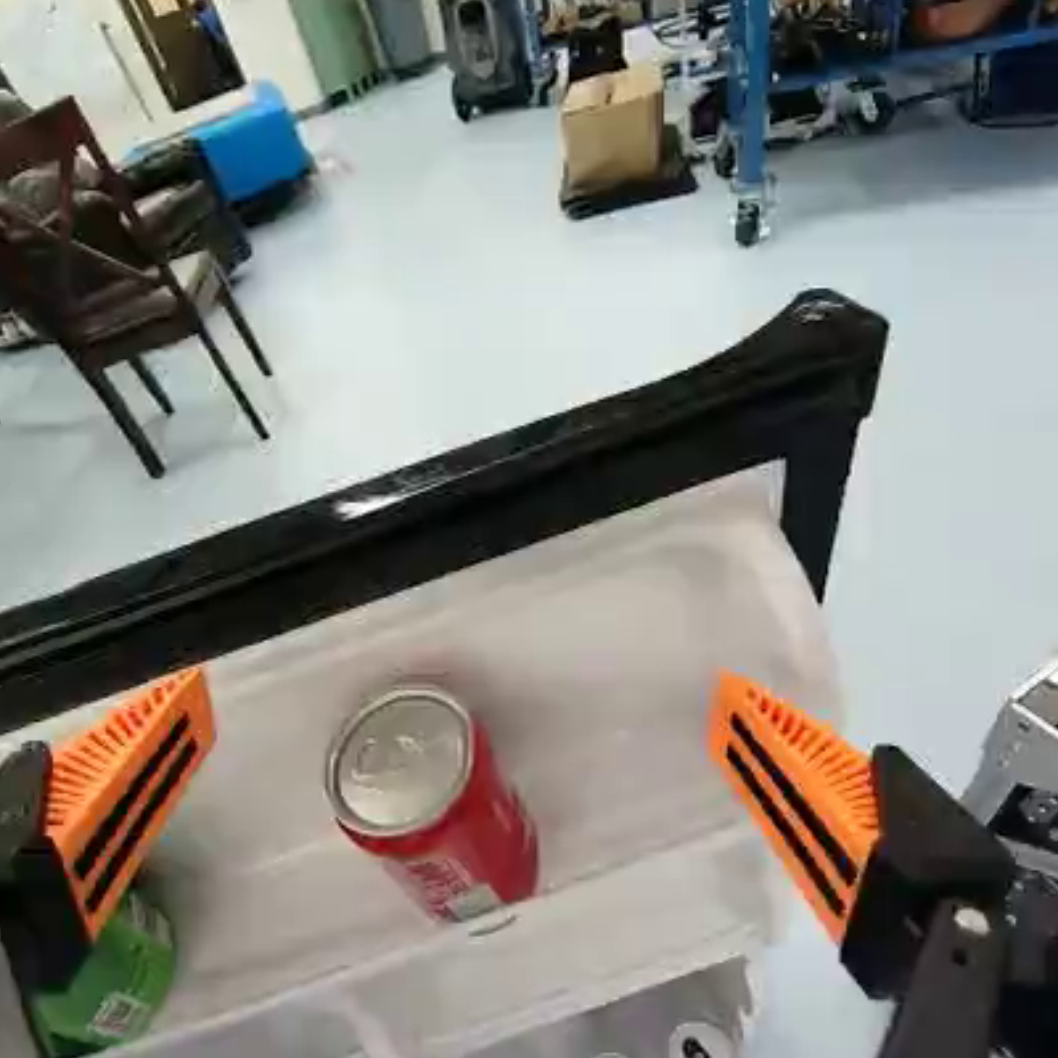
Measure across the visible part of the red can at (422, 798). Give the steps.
True size ~ 8.9 cm
Opposite edges: (373, 703), (481, 912)
Apparent size = sqrt((481 - 373)**2 + (912 - 703)**2) = 235 px
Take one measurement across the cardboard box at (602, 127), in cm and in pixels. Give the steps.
True size ~ 38.9 cm
Opposite edges: (565, 131), (662, 122)
Apparent size = sqrt((662 - 565)**2 + (131 - 122)**2) = 97 px
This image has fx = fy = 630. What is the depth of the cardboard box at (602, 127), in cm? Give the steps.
Distance = focal length * true size / apparent size = 630 * 38.9 / 97 = 252.6 cm
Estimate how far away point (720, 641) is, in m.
0.23
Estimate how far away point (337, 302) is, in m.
2.57
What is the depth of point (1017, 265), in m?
1.59
